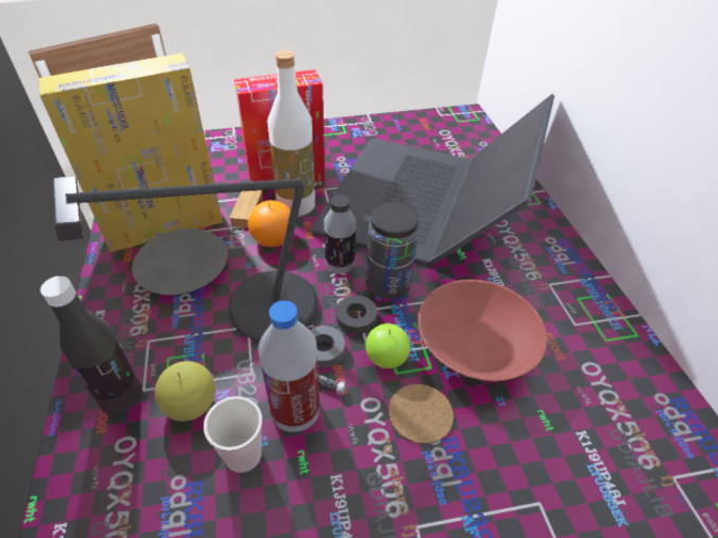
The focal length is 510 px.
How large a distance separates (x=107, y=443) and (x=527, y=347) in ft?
1.969

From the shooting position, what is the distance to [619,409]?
0.719m

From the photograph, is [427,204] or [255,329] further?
[427,204]

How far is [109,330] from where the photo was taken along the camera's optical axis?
0.609 m

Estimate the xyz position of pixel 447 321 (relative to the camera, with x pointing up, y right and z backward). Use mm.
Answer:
(-83, 138, -806)

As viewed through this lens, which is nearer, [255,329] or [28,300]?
[255,329]

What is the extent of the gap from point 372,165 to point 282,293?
0.403m

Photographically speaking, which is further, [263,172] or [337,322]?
[263,172]

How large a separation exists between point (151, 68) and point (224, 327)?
40.8 cm

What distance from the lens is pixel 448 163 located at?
110.2 cm

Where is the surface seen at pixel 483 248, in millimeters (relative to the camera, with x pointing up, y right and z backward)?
(38, 226, -938)

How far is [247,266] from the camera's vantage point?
0.888m

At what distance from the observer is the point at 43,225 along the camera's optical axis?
1.058 metres

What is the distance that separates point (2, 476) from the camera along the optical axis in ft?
2.602

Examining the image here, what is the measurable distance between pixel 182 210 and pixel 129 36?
112.1 cm

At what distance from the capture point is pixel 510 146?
954 mm

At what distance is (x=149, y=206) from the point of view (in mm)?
874
